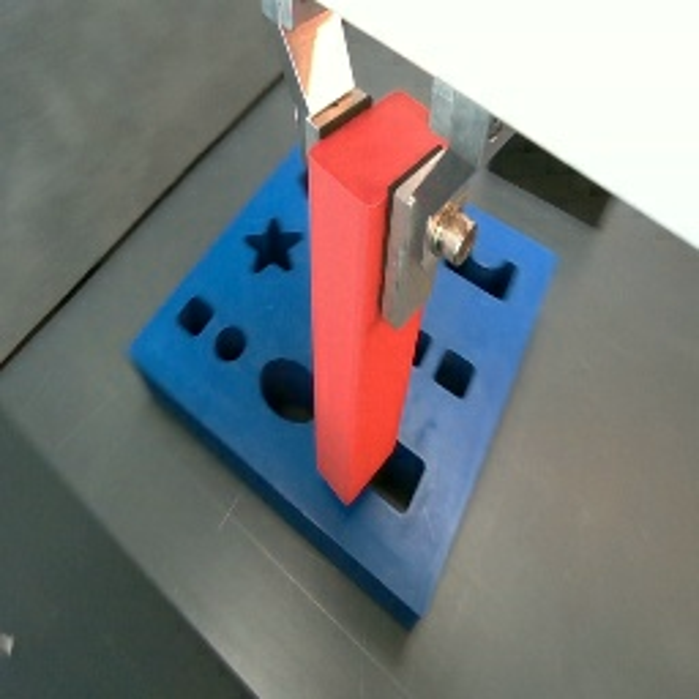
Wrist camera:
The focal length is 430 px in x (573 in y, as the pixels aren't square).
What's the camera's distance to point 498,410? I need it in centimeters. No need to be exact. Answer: 27 centimeters
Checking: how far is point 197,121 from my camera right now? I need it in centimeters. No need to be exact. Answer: 44 centimeters
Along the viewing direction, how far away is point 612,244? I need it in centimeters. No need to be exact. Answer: 40 centimeters
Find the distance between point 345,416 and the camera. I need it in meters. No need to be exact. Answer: 0.18 meters
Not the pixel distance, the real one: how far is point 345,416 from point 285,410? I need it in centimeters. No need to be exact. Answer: 16 centimeters
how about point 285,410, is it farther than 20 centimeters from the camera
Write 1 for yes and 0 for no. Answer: 1
